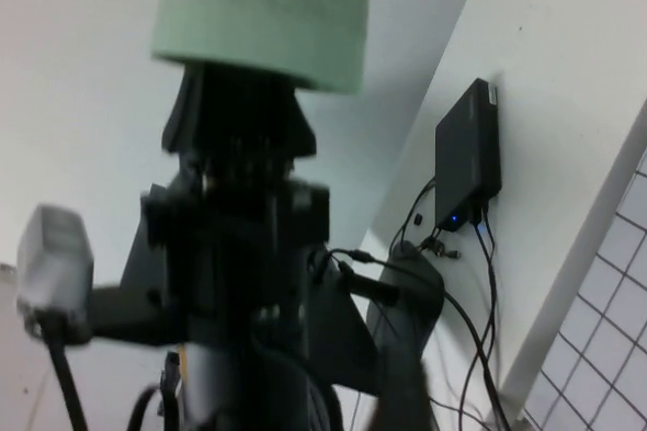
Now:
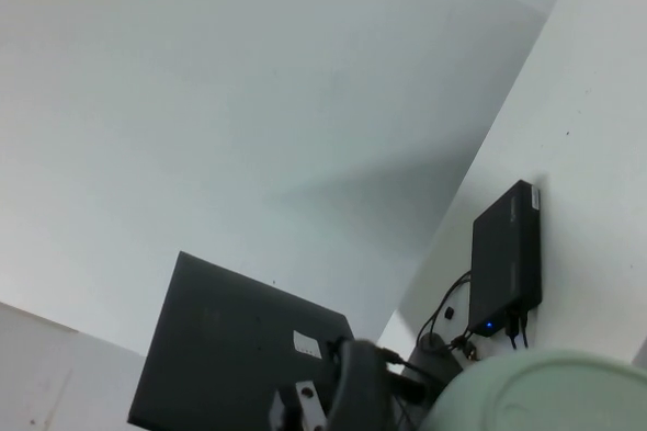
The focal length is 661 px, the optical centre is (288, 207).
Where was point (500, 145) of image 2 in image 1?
[458, 54]
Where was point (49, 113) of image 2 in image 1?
[9, 60]
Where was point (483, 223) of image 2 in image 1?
[444, 126]
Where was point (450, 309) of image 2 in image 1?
[418, 216]
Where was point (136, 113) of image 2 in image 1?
[97, 54]
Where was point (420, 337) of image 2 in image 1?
[392, 247]
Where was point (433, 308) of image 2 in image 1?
[403, 219]
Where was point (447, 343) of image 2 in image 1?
[417, 245]
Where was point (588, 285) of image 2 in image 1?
[542, 163]
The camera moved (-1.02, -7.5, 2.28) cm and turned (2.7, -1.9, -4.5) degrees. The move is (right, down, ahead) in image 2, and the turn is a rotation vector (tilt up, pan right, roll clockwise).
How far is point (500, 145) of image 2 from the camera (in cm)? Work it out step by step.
Same point in image 1: (458, 54)
Lens distortion: small
With the camera's turn undone = (458, 54) rotated by (-2.7, 1.9, 4.5) degrees = (490, 100)
Parallax in y = 100 - 145 = -45 px
Pixels from centre = 100 - 207 = -107 px
Depth = (focal length × move down - pixels from centre × move ahead) / parallax = (661 × (-7.5) - (-107) × 2.28) / (-45) = (-4957.5 - (-243.96)) / (-45) = -4713.54 / (-45) = 104.7 cm
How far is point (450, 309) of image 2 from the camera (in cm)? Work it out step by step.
Same point in image 1: (418, 216)
Lens distortion: small
With the camera's turn undone = (418, 216) rotated by (-2.7, 1.9, 4.5) degrees = (439, 258)
Parallax in y = 258 - 309 = -51 px
Pixels from centre = 258 - 207 = 51 px
Depth = (focal length × move down - pixels from centre × move ahead) / parallax = (661 × (-7.5) - 51 × 2.28) / (-51) = (-4957.5 - 116.28) / (-51) = -5073.78 / (-51) = 99.5 cm
